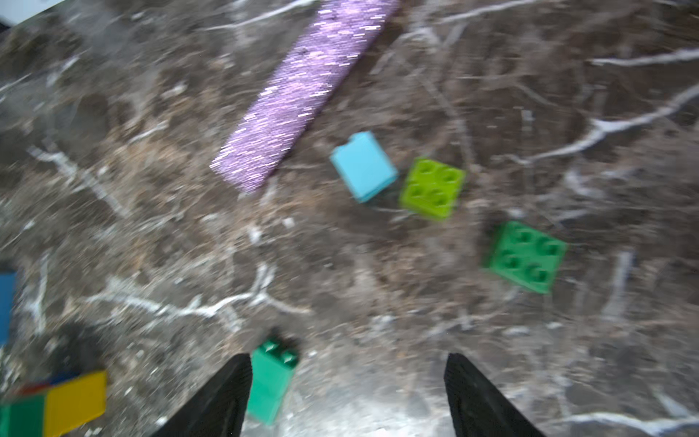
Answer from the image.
quick check: pixel column 436, row 26 or the green brick at column 273, row 382 closer to cam? Tell me briefly.
The green brick at column 273, row 382 is closest.
distance from the green brick at column 273, row 382 to pixel column 527, row 377? Tell me briefly.
Looks like 170 mm.
Looking at this photo, what's the depth of pixel column 396, row 270? Tell me briefly.
183 mm from the camera.
From where the camera stands, is pixel column 122, row 348 or pixel column 267, row 150 closer? Tell me briefly.
Pixel column 267, row 150, by the look of it.
Distance between pixel column 455, row 263 and pixel column 396, row 270 please
Tell me briefly.
Straight line: 42 mm.
What is the depth value of pixel column 455, row 263? Tell me briefly.
About 176 mm.
